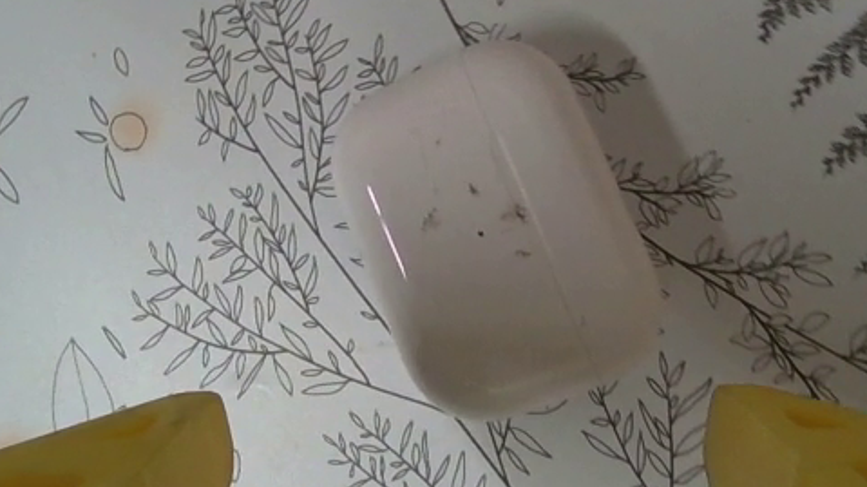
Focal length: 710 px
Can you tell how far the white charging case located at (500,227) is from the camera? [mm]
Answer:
109 mm
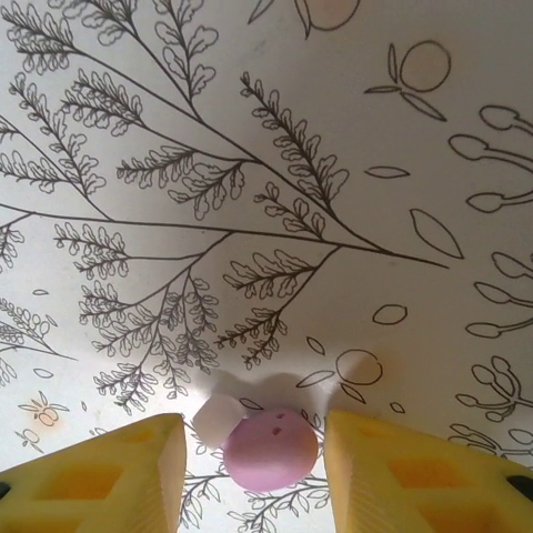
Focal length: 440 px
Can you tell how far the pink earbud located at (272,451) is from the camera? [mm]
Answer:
92 mm
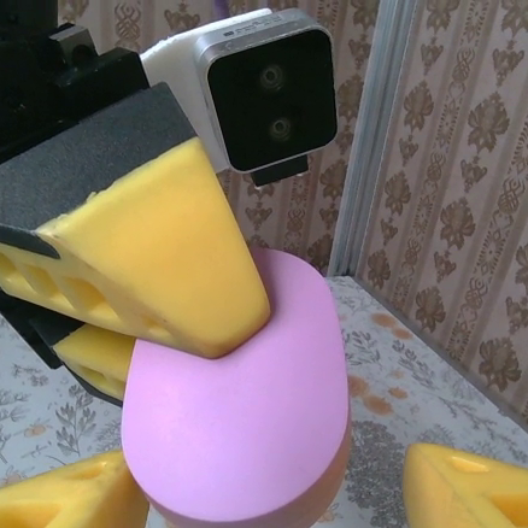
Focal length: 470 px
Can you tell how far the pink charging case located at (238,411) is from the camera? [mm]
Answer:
76 mm
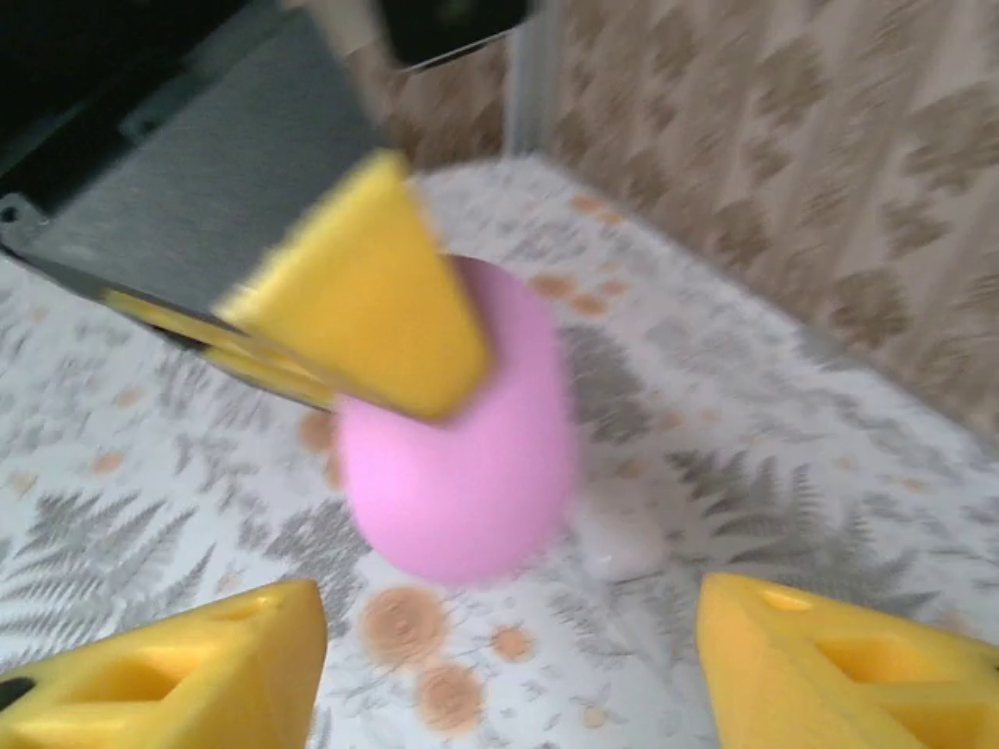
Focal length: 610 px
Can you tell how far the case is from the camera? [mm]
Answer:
100 mm
